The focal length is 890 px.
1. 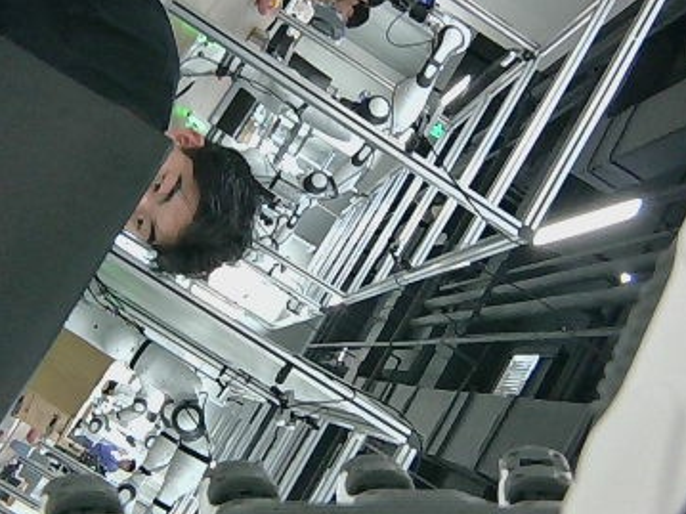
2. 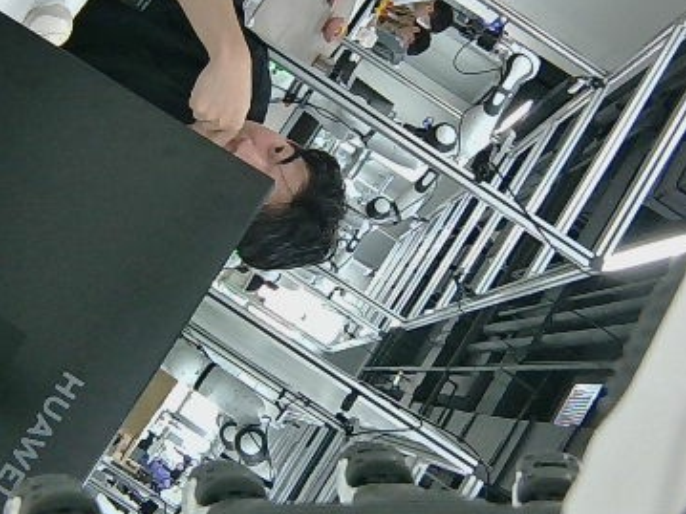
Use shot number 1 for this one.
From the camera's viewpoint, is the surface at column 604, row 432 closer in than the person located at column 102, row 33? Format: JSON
{"value": true}
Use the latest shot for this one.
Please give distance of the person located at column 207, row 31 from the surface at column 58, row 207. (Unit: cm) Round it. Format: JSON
{"value_cm": 55}
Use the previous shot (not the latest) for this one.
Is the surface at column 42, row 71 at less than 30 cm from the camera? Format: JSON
{"value": false}
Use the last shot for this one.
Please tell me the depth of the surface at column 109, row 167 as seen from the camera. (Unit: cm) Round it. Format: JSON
{"value_cm": 70}
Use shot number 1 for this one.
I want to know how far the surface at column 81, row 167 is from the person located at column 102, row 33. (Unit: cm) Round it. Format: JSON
{"value_cm": 76}
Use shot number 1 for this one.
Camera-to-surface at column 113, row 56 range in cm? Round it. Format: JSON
{"value_cm": 137}
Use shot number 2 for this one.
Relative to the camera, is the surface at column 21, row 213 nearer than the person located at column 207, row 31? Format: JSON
{"value": true}
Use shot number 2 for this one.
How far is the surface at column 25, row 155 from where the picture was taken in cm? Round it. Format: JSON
{"value_cm": 70}
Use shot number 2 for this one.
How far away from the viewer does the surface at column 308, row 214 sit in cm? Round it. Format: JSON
{"value_cm": 129}
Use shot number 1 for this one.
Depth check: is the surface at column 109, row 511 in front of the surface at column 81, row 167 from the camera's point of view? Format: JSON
{"value": true}
